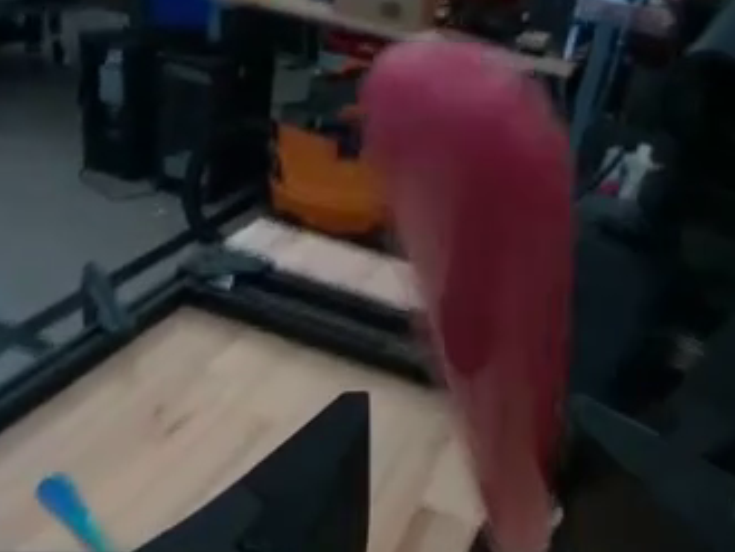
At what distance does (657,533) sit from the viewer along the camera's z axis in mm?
72

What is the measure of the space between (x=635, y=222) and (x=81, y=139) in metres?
3.428

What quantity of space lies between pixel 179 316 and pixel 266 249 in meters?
0.135

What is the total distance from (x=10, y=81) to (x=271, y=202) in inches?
74.75

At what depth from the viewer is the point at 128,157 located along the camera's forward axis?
2920 millimetres

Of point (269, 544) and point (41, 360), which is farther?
point (41, 360)

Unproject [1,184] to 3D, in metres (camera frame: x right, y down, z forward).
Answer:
(-1.358, -0.338, 2.787)

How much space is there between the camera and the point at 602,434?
89mm

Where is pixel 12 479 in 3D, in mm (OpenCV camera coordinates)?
(-201, 116, 417)

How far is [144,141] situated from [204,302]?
2.468 metres

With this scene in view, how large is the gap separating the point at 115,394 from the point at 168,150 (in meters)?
2.504

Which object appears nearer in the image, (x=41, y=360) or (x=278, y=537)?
(x=278, y=537)

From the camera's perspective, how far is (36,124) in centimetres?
338.4

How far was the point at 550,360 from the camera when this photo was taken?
79 millimetres

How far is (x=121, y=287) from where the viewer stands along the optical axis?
226.1cm

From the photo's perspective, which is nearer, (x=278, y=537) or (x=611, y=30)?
(x=278, y=537)

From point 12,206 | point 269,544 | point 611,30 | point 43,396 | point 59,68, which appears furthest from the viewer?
point 59,68

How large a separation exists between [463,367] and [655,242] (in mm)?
122

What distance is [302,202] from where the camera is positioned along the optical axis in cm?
259.4

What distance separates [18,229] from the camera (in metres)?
2.489

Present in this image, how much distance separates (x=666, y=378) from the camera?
0.585ft

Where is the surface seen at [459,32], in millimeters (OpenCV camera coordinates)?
(329, -864, 2592)

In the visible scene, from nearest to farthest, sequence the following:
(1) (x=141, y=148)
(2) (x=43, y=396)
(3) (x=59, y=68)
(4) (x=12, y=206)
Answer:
(2) (x=43, y=396) → (4) (x=12, y=206) → (1) (x=141, y=148) → (3) (x=59, y=68)
